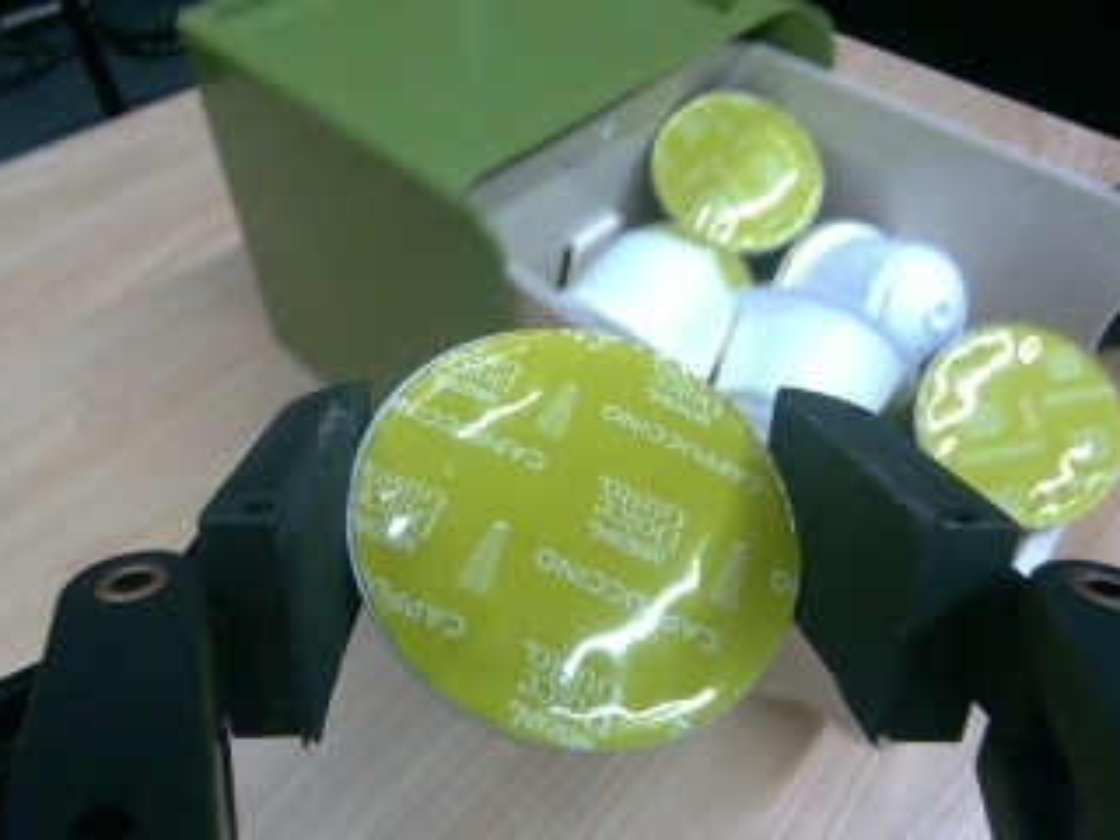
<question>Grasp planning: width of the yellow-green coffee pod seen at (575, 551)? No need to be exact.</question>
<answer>2 inches</answer>
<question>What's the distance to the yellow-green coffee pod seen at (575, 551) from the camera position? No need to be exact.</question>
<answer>3 inches</answer>
